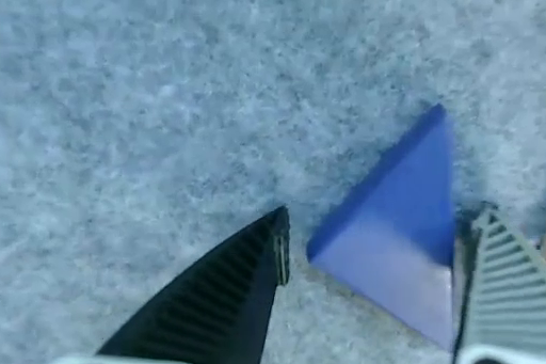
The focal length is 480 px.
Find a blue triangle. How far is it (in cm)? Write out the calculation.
Position in the image: (394, 205)
Edges: (320, 225), (455, 226)
Size in the image = sqrt((455 - 320)^2 + (226 - 225)^2) = 135 px
Physical size ≈ 3.1 cm
Distance = focal length * physical size / size in the image = 480 * 3.1 / 135 = 11.0 cm
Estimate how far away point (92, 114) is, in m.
0.108
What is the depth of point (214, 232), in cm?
11.9
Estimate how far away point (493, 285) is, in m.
0.091
